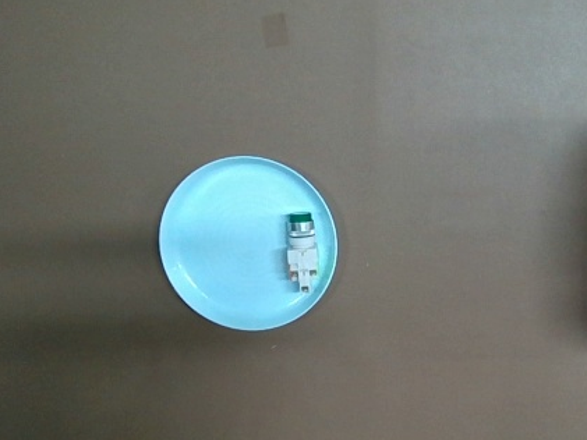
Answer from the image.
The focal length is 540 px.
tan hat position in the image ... No tan hat in view.
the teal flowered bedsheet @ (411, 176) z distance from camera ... Not visible.
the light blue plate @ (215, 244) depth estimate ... 58.4 cm.
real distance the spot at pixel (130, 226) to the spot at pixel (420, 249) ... 30.9 cm.
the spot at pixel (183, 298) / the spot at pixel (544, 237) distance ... 39.0 cm.
